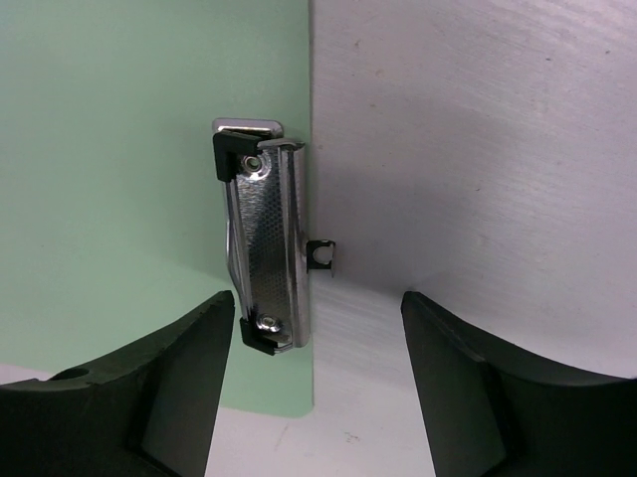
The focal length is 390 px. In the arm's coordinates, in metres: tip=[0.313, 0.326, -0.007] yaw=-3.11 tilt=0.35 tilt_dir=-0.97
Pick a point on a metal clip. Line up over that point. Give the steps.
Metal clip: pixel (260, 163)
Where the gripper would land: (320, 293)
Error right in the image ≈ -0.017 m
Error up in the image ≈ 0.055 m
Image right, in the arm's axes = (cos(yaw), sin(yaw)) = (cos(-3.11), sin(-3.11)) = (-1.000, -0.032)
Image up, in the arm's axes = (-sin(yaw), cos(yaw)) = (0.032, -1.000)
Move = error right × image right + error up × image up = -0.017 × (-1.000, -0.032) + 0.055 × (0.032, -1.000) = (0.019, -0.054) m
Goal = tip + move = (0.313, 0.326) + (0.019, -0.054) = (0.332, 0.272) m
Length of the move = √(0.019² + (-0.054)²) = 0.057 m
Lined up before the move (within 0.02 m)? 0.057 ≥ 0.02, so no
